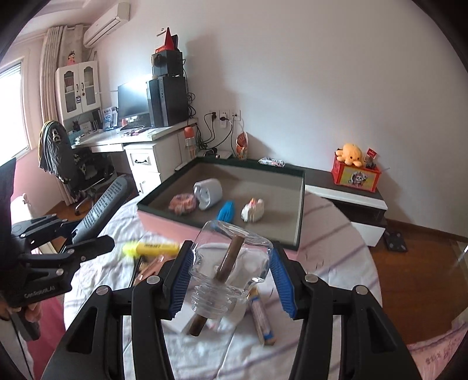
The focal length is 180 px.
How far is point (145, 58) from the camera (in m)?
1.186
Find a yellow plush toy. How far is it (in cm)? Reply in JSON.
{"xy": [350, 155], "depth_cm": 93.1}
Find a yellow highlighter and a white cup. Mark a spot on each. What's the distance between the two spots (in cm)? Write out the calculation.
Yellow highlighter: pixel (135, 248), depth ≈ 26.6 cm
White cup: pixel (208, 190), depth ≈ 35.1 cm
Difference across the image ≈ 15.4 cm
Depth difference = 35.1 - 26.6 = 8.5 cm
Straight-line distance = √(difference across the image² + depth difference²) = √(15.4² + 8.5²) = 17.6 cm
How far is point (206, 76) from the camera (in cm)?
115.0
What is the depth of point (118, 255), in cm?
26.6
